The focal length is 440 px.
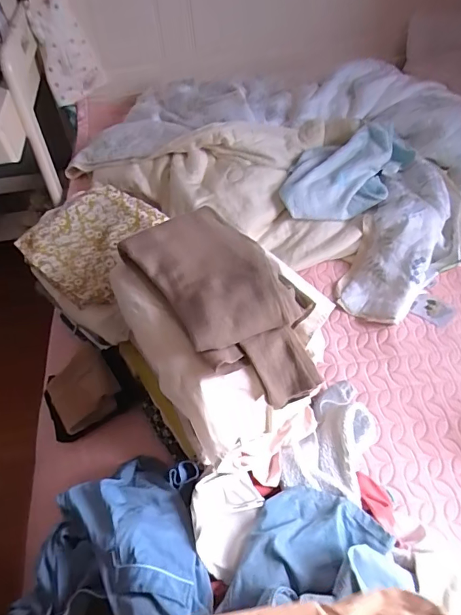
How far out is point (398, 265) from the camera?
34.51 inches

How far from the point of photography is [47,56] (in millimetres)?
1242

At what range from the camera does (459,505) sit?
2.200 feet

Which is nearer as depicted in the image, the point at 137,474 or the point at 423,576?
the point at 423,576

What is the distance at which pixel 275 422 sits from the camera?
2.280ft

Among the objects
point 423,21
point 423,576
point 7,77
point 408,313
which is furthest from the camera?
point 423,21

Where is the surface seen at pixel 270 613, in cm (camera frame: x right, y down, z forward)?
(3.3, 25.2, 36.4)

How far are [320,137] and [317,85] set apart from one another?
14.9cm

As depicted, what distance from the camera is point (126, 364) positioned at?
80.8cm

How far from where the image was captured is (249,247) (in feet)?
1.883

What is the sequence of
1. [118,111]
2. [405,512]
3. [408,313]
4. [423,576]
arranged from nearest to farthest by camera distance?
1. [423,576]
2. [405,512]
3. [408,313]
4. [118,111]

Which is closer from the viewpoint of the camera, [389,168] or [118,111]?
[389,168]

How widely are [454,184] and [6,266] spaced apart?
143.3 cm

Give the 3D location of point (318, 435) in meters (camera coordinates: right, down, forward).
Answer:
(0.138, 0.199, 0.692)

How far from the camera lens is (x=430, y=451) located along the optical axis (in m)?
0.720

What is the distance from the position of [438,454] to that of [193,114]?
2.939 ft

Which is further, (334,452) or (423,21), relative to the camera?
(423,21)

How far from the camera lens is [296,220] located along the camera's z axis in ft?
3.123

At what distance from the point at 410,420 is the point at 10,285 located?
4.608ft

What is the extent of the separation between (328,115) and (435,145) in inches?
10.05

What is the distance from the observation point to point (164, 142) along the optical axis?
1020 millimetres

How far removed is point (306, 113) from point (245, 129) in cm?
16.3

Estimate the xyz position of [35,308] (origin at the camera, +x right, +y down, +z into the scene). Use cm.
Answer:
(-69.9, 0.4, 158.2)
